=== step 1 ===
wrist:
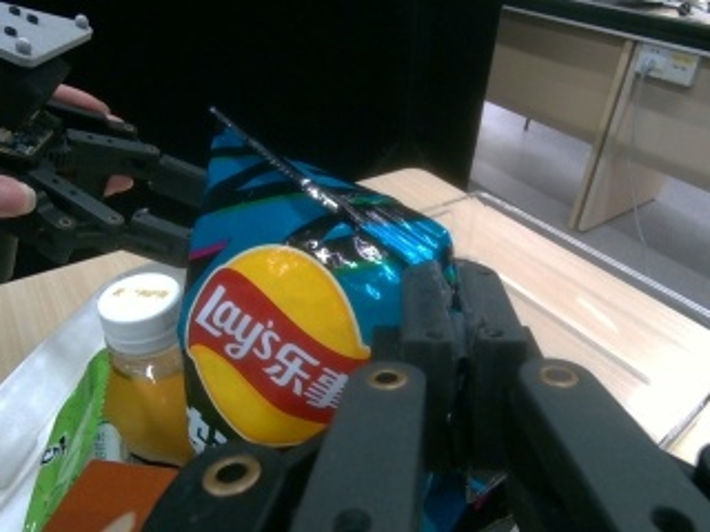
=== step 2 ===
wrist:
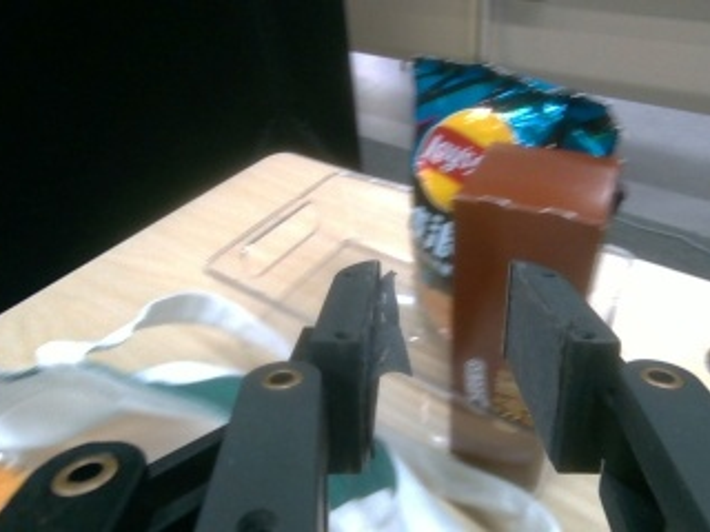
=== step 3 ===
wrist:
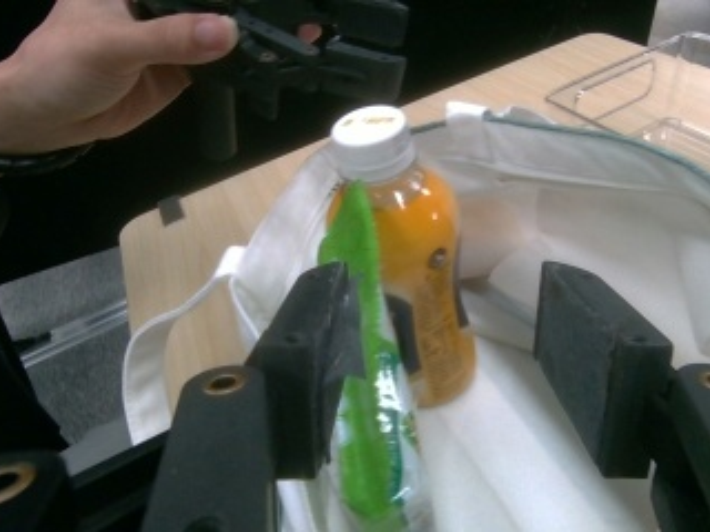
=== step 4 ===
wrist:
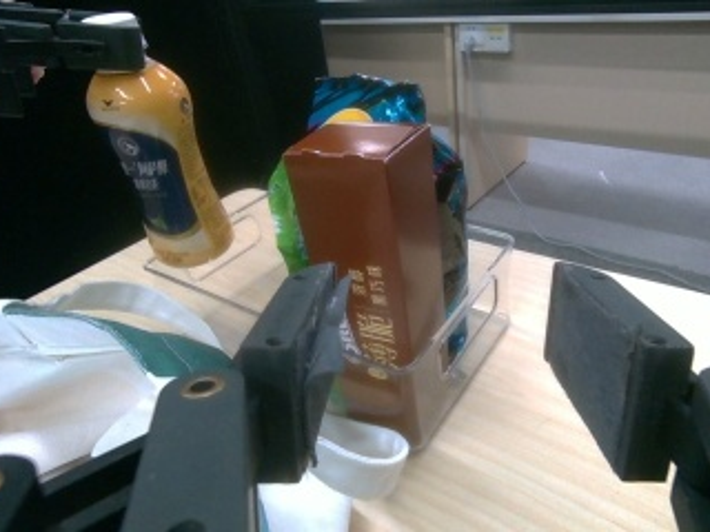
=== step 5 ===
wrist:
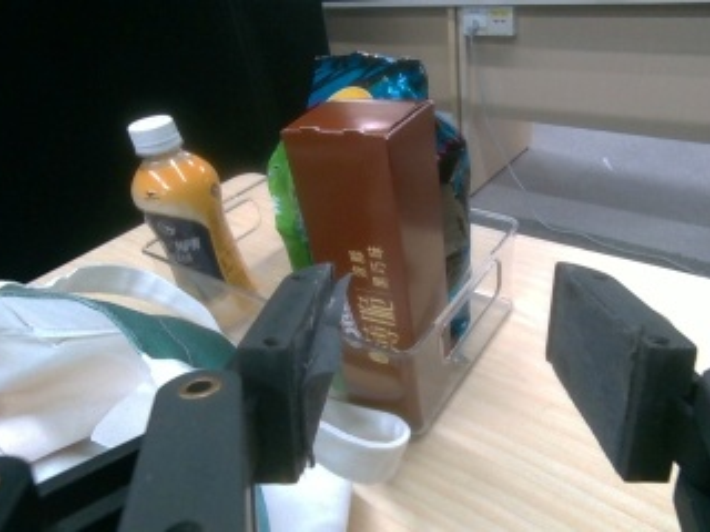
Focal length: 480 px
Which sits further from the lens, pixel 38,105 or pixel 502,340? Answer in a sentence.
Given pixel 502,340 and pixel 38,105, the farther one from the lens is pixel 38,105.
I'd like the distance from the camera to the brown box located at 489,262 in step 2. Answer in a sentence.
Relative to the camera, the brown box located at 489,262 in step 2 sits at a depth of 0.18 m.
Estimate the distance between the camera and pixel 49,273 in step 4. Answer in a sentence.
The picture puts pixel 49,273 in step 4 at a depth of 1.29 m.
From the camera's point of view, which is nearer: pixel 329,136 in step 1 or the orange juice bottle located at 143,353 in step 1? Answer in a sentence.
Of pixel 329,136 in step 1 and the orange juice bottle located at 143,353 in step 1, the lower depth value goes to the orange juice bottle located at 143,353 in step 1.
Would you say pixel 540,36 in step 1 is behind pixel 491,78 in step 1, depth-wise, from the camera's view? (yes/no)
No.
